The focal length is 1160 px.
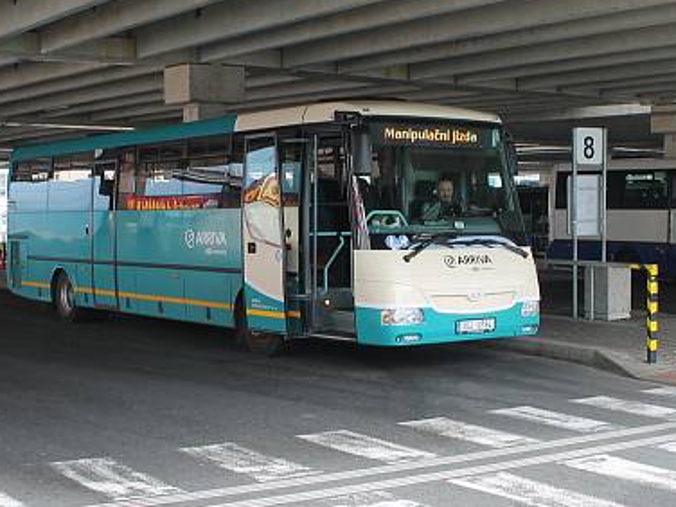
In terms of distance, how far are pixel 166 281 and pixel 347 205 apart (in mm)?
5127

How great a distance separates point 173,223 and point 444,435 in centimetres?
870

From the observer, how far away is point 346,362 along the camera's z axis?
15.9 metres

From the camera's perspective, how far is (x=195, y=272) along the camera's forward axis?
17.8m

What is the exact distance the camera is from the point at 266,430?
1107cm

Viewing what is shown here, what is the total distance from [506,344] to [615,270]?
310 centimetres

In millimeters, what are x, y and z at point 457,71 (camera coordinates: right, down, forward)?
(2668, -4064, 25851)

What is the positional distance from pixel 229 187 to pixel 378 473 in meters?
8.32

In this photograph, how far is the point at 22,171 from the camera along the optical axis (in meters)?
24.2

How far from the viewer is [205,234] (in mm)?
17462

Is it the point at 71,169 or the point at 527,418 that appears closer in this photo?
the point at 527,418

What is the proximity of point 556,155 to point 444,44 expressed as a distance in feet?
150

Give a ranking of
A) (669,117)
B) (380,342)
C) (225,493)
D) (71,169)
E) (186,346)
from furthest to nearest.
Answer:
(669,117), (71,169), (186,346), (380,342), (225,493)

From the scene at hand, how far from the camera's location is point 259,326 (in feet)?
52.5

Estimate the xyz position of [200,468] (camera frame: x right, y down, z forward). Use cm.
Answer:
(-113, 177, 947)

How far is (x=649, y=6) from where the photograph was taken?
17203 mm

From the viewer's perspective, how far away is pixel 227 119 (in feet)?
55.8

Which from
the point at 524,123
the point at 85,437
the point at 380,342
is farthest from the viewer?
the point at 524,123

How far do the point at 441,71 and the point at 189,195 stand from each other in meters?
10.3

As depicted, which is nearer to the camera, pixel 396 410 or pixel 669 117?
pixel 396 410

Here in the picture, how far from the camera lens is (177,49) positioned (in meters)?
22.4

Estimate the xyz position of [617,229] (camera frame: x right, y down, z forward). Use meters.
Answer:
(7.86, -0.68, 32.43)
